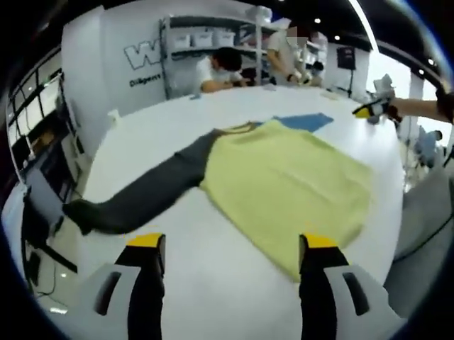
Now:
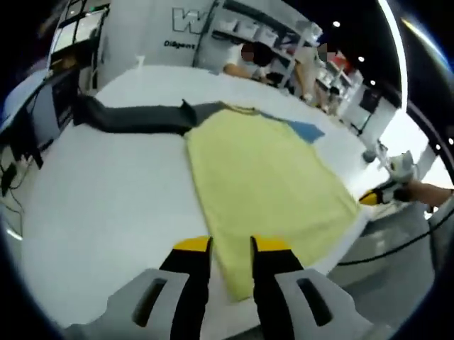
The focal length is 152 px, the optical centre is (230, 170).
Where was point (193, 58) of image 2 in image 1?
[164, 86]
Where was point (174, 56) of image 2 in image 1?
[145, 92]
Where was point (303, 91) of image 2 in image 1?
[286, 75]
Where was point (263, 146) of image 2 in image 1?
[299, 176]
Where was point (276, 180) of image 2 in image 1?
[329, 213]
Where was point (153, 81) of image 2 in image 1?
[140, 136]
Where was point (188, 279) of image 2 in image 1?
on the gripper
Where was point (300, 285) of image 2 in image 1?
on the gripper
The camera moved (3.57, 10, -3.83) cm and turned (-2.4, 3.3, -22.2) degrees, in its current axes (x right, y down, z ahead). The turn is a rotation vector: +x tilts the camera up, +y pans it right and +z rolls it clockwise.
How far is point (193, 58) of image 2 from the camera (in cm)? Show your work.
In image 1: (164, 86)
Lens distortion: too large to triangulate
Depth: about 203.1 cm
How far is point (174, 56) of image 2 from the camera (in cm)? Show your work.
In image 1: (145, 92)
Lens distortion: too large to triangulate
Depth: about 187.9 cm
